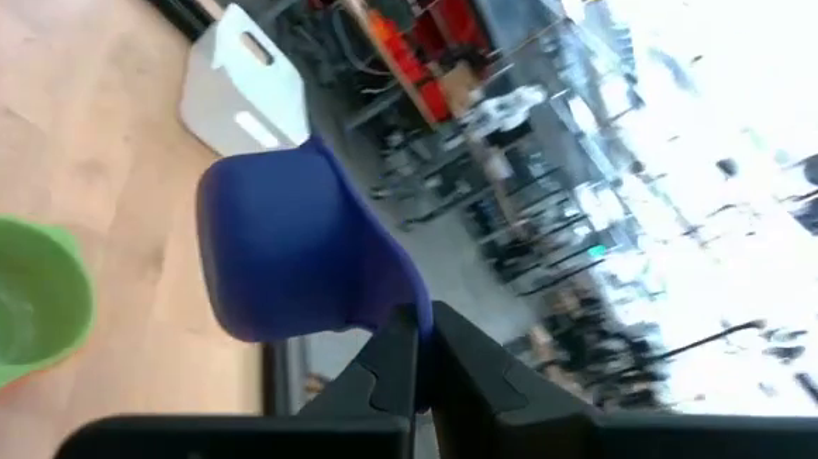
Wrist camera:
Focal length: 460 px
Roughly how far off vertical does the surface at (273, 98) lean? 75 deg
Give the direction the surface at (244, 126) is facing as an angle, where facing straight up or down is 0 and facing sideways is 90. 89 deg
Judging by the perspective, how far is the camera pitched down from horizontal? 15 deg
